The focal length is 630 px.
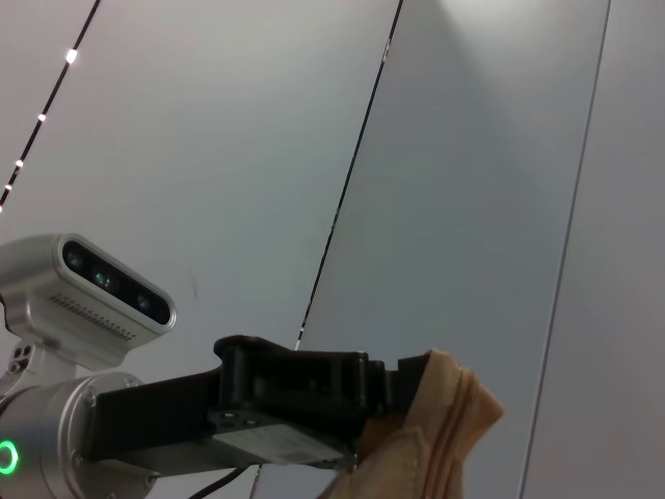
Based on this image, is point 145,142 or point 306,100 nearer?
point 145,142

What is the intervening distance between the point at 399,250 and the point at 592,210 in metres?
0.268

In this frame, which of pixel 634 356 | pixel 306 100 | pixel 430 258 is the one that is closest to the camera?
pixel 634 356

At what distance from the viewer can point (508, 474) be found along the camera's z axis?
0.556 m

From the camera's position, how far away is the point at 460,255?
2.355 feet

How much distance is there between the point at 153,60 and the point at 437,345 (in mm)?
506

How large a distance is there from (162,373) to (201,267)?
142mm

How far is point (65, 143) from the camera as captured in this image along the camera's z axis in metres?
0.743

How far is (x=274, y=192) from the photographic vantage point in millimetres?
902

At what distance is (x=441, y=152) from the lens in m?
0.827

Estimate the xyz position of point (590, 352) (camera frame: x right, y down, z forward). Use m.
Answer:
(0.215, 0.087, 0.543)

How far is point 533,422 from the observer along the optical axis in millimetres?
557

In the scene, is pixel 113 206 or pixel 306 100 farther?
pixel 306 100

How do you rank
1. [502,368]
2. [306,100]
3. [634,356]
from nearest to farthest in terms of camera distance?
[634,356] → [502,368] → [306,100]

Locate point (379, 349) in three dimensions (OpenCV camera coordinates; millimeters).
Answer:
(49, 120, 763)

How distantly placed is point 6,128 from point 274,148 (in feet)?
1.124

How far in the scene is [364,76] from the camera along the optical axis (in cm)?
101.4

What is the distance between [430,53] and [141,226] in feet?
1.609

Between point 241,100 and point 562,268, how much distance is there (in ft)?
1.650

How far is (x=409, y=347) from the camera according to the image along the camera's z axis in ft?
2.373

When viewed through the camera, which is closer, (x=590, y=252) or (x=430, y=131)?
(x=590, y=252)

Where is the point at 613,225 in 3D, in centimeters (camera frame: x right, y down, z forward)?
(24.9, -2.4, 57.6)

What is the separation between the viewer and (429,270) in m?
0.749
